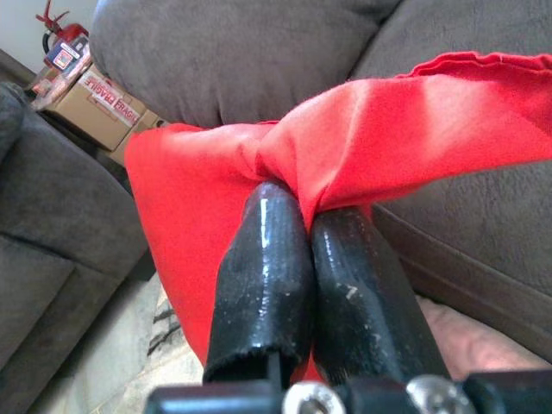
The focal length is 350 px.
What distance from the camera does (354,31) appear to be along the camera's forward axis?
281 millimetres

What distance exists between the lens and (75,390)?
0.959m

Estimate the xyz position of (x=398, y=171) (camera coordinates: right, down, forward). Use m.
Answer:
(0.023, -0.006, 0.065)

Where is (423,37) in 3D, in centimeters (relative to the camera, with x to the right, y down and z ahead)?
(10.6, -11.7, 24.2)

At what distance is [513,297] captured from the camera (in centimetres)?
22.6

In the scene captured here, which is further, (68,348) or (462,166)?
(68,348)

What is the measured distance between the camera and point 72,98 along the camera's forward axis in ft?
2.942

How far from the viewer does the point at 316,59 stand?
0.886ft

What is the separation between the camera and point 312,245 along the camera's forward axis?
6.3 centimetres

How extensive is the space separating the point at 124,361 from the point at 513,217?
0.975 meters

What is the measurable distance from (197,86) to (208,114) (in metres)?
0.022

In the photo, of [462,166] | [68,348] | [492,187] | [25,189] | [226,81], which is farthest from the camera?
[68,348]

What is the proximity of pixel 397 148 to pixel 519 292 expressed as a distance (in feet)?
0.711

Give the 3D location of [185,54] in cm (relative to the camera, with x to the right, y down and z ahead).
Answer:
(-6.7, -11.2, 26.0)

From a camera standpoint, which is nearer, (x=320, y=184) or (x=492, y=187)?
(x=320, y=184)

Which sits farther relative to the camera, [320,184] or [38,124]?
[38,124]

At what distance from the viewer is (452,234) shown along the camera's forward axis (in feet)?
0.774

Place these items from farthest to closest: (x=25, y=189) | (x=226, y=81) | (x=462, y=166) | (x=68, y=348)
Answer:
(x=68, y=348)
(x=25, y=189)
(x=226, y=81)
(x=462, y=166)

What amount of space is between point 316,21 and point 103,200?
0.741m

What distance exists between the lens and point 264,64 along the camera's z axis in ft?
0.849

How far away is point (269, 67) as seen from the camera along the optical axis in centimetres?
26.0

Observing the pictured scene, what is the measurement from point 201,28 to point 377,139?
236 millimetres

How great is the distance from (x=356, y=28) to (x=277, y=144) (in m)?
0.249
